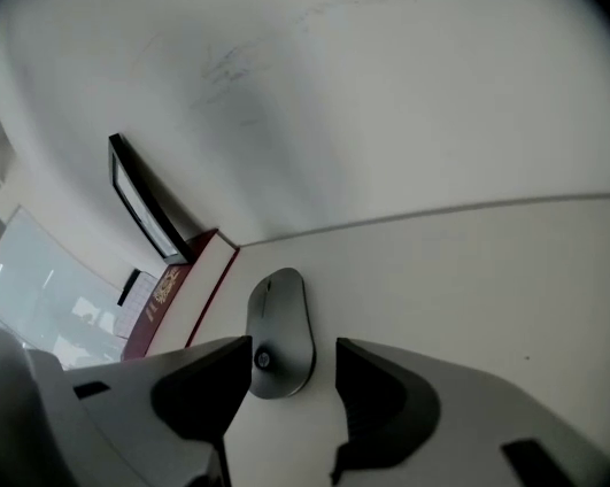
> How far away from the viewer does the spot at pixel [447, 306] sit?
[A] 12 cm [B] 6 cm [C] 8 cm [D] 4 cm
C
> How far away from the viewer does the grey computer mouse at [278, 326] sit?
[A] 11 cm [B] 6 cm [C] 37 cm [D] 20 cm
A
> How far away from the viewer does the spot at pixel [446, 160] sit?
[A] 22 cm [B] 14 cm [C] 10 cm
C
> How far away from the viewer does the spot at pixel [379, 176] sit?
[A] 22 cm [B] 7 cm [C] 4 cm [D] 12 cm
D
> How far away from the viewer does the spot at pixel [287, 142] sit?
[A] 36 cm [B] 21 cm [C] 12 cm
C
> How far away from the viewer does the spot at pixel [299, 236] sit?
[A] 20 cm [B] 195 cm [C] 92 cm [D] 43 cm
A
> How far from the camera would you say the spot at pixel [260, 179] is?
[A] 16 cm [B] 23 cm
A
